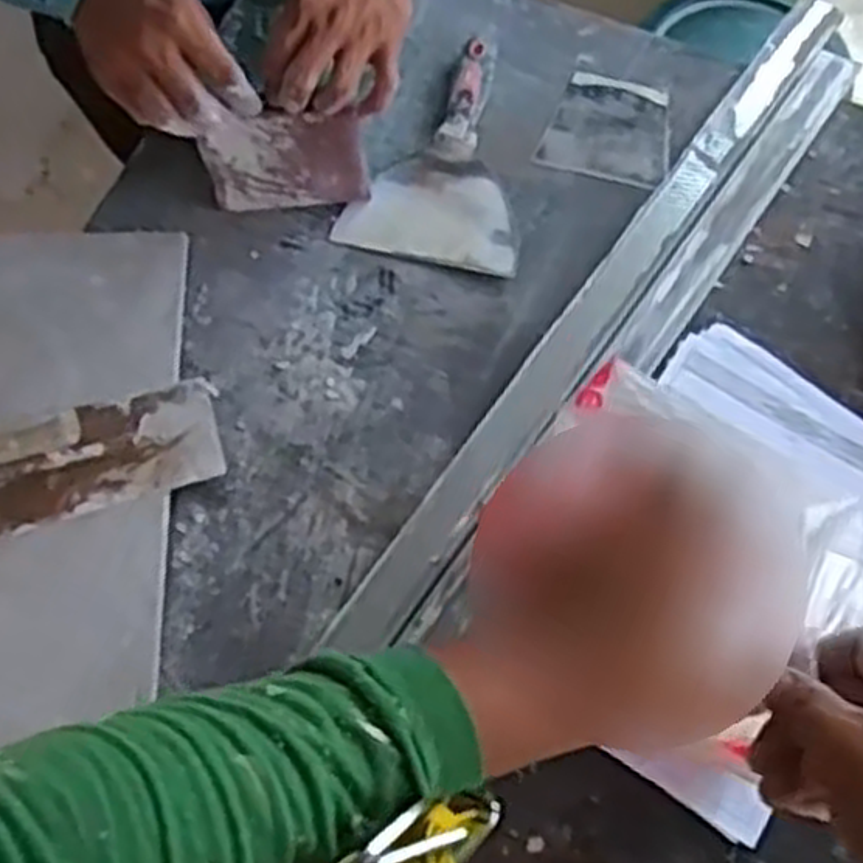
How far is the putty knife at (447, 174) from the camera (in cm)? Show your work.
Opposite edges: (473, 36), (473, 274)
Real size across the view ≈ 18.8 cm
Apparent size = 274 - 36 = 238 px
Focal length ≈ 1140 px
Depth = focal length · real size / apparent size = 1140 · 18.8 / 238 = 90.1 cm
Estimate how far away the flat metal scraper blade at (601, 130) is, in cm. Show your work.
Opposite edges: (542, 132), (669, 161)
Real size across the view ≈ 10.5 cm
Apparent size = √((669 - 542)² + (161 - 132)²) = 130 px
Depth = focal length · real size / apparent size = 1140 · 10.5 / 130 = 92.1 cm
